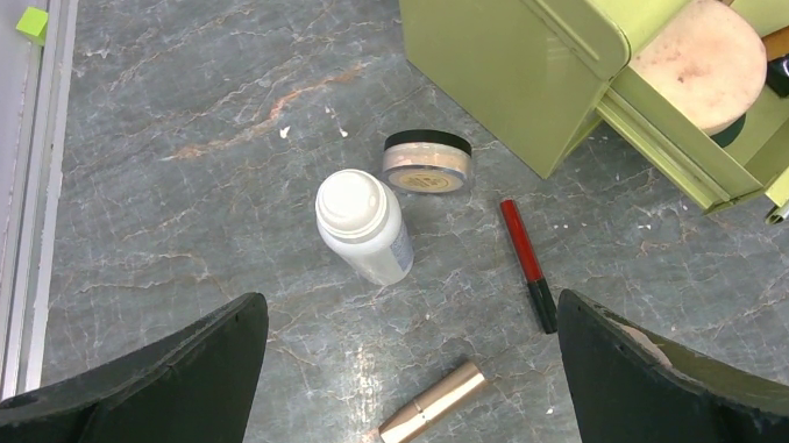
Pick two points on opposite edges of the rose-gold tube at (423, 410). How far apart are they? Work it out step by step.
Real size: about 7.9 cm
Edge pixels: (383, 441), (478, 370)
Apparent size = sqrt((478 - 383)^2 + (441 - 370)^2) = 119 px
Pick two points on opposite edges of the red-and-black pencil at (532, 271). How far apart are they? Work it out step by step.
Real size: about 9.9 cm
Edge pixels: (508, 199), (552, 331)
Apparent size = sqrt((552 - 508)^2 + (331 - 199)^2) = 139 px
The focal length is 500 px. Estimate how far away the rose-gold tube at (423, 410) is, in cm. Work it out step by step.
Distance = focal length * real size / apparent size = 500 * 7.9 / 119 = 33.2 cm
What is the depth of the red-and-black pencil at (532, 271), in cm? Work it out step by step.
Distance = focal length * real size / apparent size = 500 * 9.9 / 139 = 35.6 cm
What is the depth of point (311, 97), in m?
0.405
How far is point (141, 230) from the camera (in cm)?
38.9
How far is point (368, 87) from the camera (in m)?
0.404
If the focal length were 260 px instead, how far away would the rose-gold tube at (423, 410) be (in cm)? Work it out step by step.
Distance = focal length * real size / apparent size = 260 * 7.9 / 119 = 17.3 cm
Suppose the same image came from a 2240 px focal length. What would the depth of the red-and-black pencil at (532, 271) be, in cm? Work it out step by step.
Distance = focal length * real size / apparent size = 2240 * 9.9 / 139 = 159.5 cm
